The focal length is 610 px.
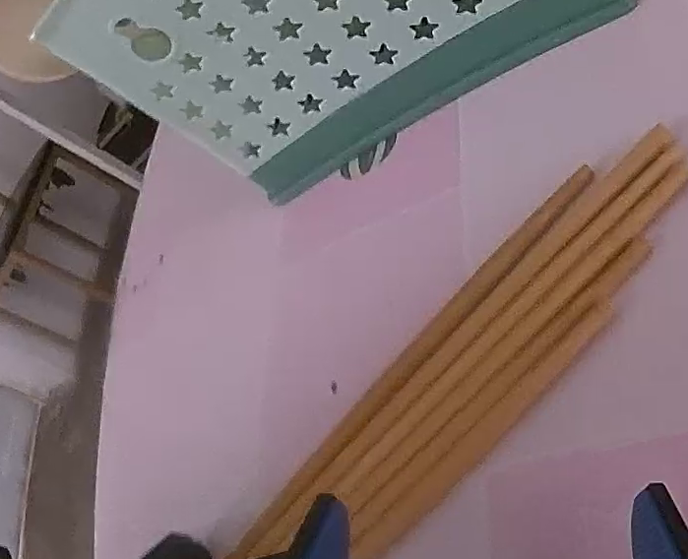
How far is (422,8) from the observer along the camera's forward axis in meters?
0.201

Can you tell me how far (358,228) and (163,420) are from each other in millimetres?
135

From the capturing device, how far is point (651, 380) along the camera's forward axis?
0.429 feet

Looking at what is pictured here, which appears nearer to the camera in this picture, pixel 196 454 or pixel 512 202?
pixel 512 202

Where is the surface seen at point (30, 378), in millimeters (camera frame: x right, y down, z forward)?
(-1044, 279, 1779)

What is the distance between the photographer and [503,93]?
0.214m

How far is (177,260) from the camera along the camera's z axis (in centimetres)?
34.0

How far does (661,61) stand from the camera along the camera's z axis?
0.558 feet

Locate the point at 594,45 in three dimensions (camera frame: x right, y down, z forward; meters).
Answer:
(0.085, -0.087, 0.194)

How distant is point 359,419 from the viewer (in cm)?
18.6

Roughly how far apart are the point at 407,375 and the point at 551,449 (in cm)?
5.3

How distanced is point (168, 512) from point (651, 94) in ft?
0.826

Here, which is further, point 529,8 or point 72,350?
point 72,350

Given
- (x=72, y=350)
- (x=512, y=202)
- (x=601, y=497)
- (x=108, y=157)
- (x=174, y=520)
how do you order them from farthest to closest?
(x=72, y=350), (x=108, y=157), (x=174, y=520), (x=512, y=202), (x=601, y=497)

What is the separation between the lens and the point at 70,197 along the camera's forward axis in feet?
6.283

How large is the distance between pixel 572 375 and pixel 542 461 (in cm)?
2.4

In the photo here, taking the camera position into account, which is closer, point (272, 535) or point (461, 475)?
point (461, 475)

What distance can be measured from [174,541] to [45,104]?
207.3cm

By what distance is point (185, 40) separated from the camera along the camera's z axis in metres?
0.211

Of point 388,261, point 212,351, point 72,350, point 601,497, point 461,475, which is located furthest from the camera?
point 72,350

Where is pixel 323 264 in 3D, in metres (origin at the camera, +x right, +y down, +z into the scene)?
(-0.008, -0.006, 0.241)

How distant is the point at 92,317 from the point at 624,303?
188.8cm

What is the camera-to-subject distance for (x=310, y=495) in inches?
7.39
